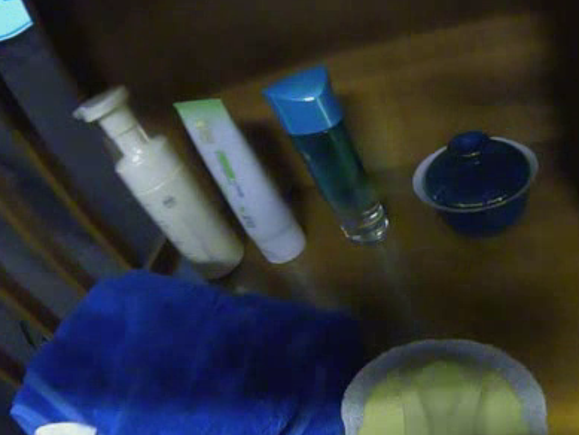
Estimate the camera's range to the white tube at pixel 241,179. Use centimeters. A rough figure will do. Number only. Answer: 32
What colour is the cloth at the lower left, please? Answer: Bright blue.
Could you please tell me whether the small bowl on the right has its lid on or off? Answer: The lid is on.
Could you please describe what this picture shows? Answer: A white pump bottle, a white tube with a green end, a blue-capped bottle and a dark blue lidded bowl sit on a brown wooden surface, with a blue cloth and a rounded yellow-green and grey object in front of them.
